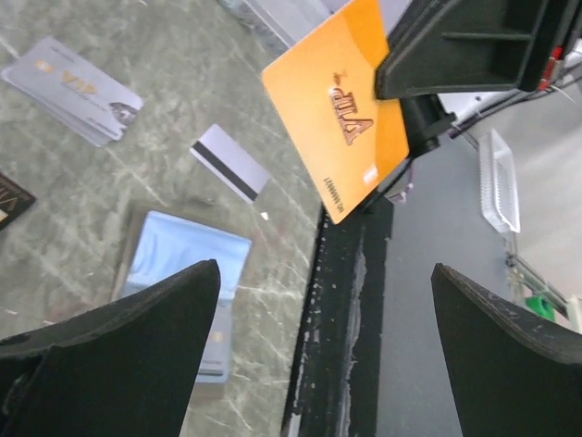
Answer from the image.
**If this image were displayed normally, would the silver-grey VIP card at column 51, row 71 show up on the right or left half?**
left

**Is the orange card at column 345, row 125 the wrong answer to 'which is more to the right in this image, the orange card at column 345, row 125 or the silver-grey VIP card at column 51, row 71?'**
no

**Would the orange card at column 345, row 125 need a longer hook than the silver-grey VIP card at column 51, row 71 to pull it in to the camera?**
no

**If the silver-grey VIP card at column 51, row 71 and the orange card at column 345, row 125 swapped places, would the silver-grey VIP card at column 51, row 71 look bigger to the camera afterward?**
yes

